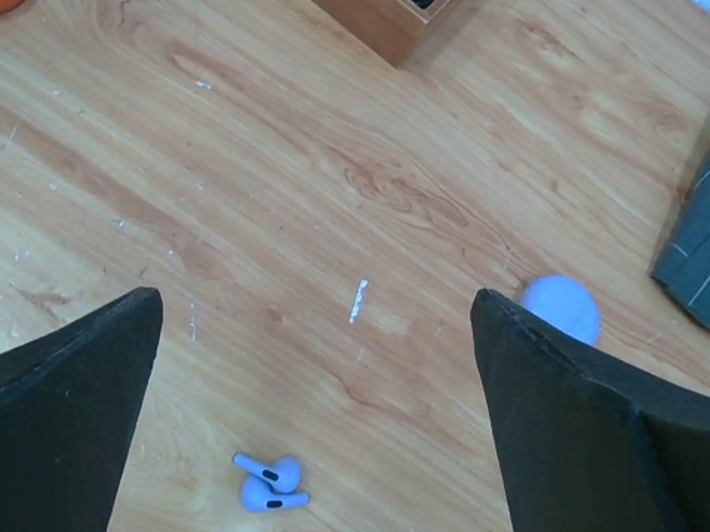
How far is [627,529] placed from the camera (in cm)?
7.5

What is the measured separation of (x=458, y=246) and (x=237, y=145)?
14.5cm

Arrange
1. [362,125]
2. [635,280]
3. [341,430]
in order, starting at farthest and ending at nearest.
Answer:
1. [635,280]
2. [362,125]
3. [341,430]

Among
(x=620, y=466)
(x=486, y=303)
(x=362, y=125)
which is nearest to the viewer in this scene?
(x=620, y=466)

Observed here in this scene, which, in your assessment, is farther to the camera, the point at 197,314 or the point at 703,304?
the point at 703,304

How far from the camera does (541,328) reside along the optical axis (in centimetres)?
11.7

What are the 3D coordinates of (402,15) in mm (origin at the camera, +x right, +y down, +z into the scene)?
(29, -152, 341)

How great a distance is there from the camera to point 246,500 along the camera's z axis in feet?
0.885

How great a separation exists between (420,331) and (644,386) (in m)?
0.243

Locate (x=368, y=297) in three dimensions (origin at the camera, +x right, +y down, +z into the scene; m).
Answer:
(0.007, 0.017, 0.327)

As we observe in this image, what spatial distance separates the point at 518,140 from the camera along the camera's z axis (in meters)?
0.393

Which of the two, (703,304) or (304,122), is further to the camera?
(703,304)

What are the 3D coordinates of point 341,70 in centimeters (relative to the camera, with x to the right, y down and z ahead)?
(-0.9, -12.7, 36.6)

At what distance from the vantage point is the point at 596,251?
1.264ft

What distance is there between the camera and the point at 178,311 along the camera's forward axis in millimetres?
293

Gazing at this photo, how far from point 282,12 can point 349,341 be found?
21.7 cm

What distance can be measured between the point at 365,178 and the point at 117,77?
0.507 ft

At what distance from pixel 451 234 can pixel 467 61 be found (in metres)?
0.135

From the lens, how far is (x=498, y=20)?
0.422 m

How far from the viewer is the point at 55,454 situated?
9.7 centimetres

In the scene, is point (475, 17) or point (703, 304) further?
point (475, 17)

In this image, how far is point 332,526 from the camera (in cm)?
28.7

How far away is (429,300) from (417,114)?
124 millimetres
